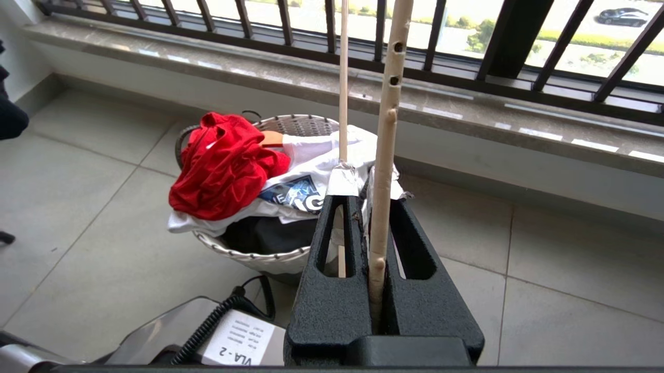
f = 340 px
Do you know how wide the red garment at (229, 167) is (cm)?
That'd be about 20.3 cm.

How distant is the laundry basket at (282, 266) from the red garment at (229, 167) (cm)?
My estimate is 19.8 cm.

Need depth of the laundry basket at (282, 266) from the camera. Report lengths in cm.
Close to 60.4 cm.

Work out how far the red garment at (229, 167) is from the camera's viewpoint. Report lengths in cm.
Approximately 59.1 cm.

